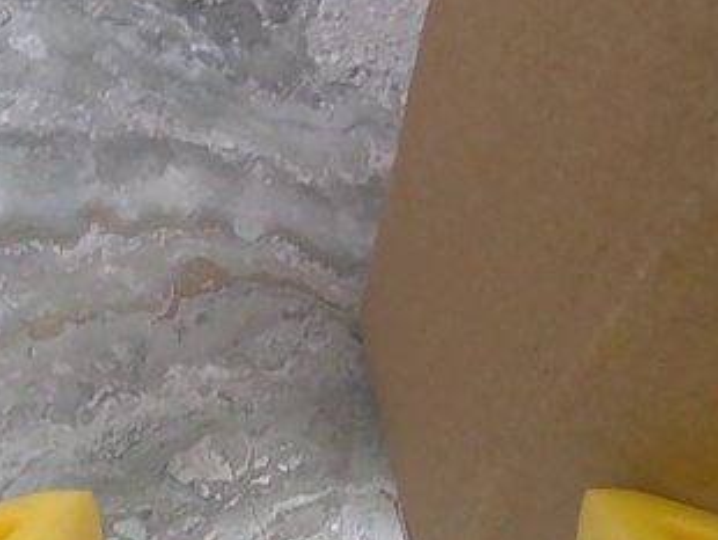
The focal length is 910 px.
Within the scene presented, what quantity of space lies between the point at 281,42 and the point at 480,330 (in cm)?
10.1

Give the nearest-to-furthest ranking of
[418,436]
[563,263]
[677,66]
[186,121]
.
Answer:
[677,66]
[563,263]
[418,436]
[186,121]

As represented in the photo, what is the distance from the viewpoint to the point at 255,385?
168mm

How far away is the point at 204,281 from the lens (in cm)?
17.1

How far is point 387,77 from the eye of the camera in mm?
204

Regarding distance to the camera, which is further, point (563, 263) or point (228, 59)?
point (228, 59)

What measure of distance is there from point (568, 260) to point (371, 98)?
0.114 metres

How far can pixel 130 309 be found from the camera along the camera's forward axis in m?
0.164

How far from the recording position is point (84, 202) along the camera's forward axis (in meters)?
0.166

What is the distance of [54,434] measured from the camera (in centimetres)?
15.1

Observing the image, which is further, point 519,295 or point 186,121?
point 186,121

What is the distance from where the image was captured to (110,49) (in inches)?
7.02

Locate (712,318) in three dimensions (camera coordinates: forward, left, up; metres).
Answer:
(0.079, -0.030, -0.004)

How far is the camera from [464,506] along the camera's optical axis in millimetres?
138

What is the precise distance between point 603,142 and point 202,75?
11.8cm

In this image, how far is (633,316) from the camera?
0.086 m

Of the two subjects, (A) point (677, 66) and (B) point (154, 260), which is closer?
(A) point (677, 66)

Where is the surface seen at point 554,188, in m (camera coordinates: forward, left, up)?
(0.094, -0.020, 0.008)

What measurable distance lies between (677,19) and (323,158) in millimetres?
122

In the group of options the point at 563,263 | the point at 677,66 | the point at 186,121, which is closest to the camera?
the point at 677,66

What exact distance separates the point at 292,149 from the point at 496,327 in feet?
0.282

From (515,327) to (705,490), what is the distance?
2.8 centimetres

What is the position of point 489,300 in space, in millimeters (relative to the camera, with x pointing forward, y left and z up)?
(114, -16, -4)
